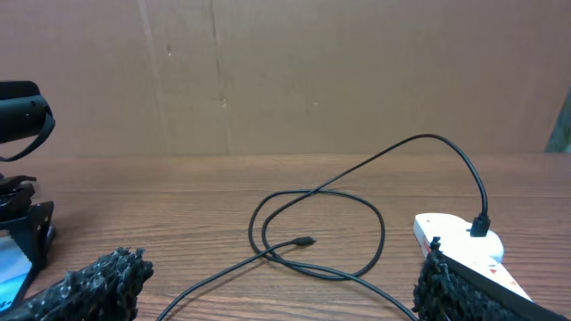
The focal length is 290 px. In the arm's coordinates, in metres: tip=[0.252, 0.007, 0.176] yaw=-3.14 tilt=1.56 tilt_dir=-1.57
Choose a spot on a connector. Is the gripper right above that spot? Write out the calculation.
Connector: pixel (480, 226)
Spot straight below the gripper: below the image
Offset right in the image ≈ 0.188 m
Offset up in the image ≈ 0.158 m
Image right, in the arm's axes = (cos(yaw), sin(yaw)) = (cos(-3.14), sin(-3.14)) = (-1.000, -0.002)
Image up, in the arm's axes = (-sin(yaw), cos(yaw)) = (0.002, -1.000)
Move = offset right · image right + offset up · image up = 0.188 · (-1.000, -0.002) + 0.158 · (0.002, -1.000) = (-0.188, -0.158) m
Goal = tip + move = (0.252, 0.007) + (-0.188, -0.158) = (0.064, -0.151) m
Length of the move = √((-0.188)² + (-0.158)²) = 0.246 m
Lined up (within 0.02 m)? 0.246 ≥ 0.02, so no
